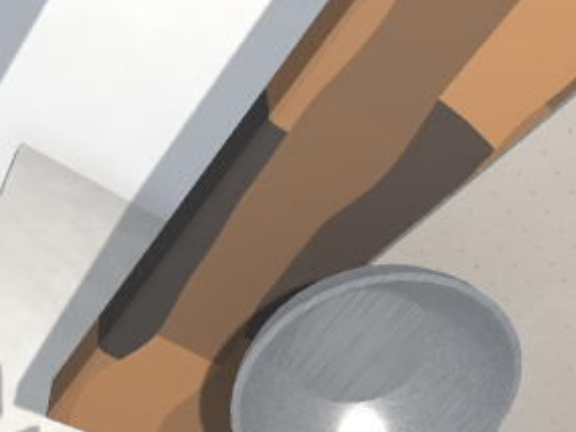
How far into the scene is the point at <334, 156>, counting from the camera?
253 mm
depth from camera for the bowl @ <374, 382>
297 mm
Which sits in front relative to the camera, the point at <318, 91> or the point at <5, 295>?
the point at <318, 91>
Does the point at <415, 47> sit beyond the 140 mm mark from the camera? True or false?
true
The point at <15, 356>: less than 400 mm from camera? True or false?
false
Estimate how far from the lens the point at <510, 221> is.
274 mm
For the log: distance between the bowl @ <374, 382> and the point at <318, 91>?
125 mm
